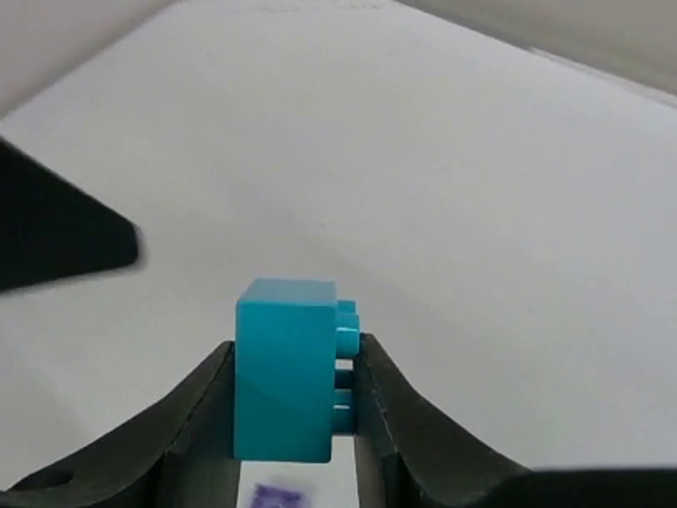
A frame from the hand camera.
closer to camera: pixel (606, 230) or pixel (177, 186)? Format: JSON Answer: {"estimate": "pixel (606, 230)"}
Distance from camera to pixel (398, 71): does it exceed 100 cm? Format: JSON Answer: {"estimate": false}
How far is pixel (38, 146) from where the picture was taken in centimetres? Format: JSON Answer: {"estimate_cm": 65.5}
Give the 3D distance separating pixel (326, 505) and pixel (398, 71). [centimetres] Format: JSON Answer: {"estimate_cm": 41.3}
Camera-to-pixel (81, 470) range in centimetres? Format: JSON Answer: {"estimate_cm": 7.5}
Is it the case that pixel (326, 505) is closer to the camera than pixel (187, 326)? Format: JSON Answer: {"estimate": true}
